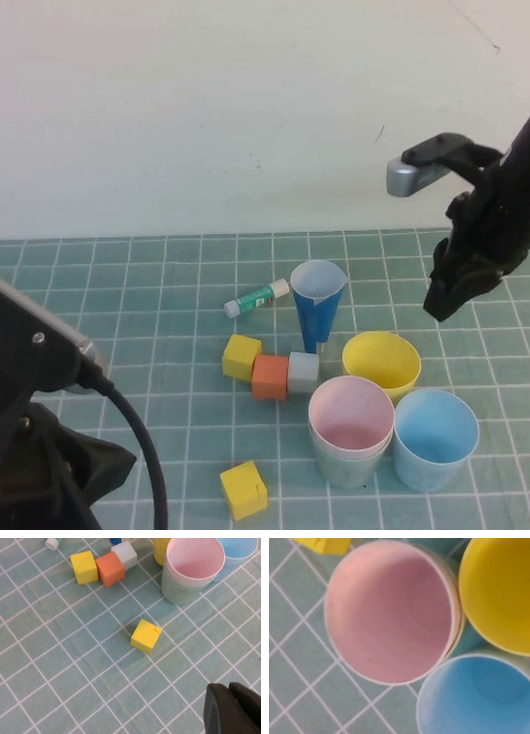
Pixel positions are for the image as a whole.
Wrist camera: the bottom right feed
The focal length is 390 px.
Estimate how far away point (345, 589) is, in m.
0.23
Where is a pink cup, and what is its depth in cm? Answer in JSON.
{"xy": [390, 609], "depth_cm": 27.2}
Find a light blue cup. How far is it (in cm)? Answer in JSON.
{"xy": [484, 710], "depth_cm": 28.4}
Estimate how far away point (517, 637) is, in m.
0.24
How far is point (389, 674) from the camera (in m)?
0.22
